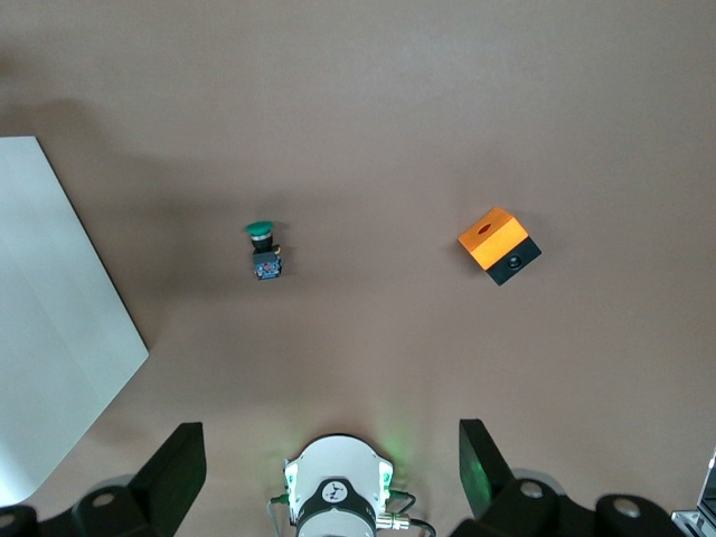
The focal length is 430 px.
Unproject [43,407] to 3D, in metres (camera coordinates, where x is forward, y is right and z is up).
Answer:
(0.464, -0.343, -0.149)

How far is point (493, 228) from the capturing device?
1.877 feet

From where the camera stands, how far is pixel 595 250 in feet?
2.118

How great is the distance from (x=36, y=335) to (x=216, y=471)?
0.427 m

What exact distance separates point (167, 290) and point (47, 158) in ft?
0.787

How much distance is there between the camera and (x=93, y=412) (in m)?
0.534

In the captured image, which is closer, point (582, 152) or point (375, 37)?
point (375, 37)

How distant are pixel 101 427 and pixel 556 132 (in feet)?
2.842

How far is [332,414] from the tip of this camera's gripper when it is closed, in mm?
605

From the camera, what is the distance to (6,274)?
46.5 centimetres

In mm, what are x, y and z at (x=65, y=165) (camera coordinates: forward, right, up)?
(596, -410, 146)

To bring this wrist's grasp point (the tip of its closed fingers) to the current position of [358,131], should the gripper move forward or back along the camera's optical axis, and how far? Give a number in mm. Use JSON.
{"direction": "forward", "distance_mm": 423}

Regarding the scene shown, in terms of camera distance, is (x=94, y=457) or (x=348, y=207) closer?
(x=348, y=207)

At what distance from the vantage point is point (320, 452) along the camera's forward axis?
0.724 metres

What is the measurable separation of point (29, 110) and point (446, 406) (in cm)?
75.6

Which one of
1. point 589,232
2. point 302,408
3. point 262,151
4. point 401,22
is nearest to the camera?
point 401,22

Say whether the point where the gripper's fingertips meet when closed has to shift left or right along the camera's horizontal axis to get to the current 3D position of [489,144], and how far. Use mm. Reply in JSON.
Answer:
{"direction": "right", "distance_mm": 188}

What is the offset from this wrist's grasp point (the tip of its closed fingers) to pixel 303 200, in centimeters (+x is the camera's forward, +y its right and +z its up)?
(45.3, -7.0, 15.9)

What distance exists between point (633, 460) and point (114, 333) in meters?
0.901

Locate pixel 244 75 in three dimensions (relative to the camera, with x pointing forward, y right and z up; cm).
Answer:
(56.2, -15.1, 25.4)

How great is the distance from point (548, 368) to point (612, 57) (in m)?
0.467

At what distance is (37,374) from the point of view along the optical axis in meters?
0.469

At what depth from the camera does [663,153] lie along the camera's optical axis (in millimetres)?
599

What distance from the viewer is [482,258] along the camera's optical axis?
56.9 cm

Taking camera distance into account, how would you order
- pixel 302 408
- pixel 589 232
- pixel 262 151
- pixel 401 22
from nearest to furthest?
pixel 401 22 → pixel 262 151 → pixel 589 232 → pixel 302 408

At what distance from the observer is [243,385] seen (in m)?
0.717

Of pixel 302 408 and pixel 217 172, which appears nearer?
pixel 217 172
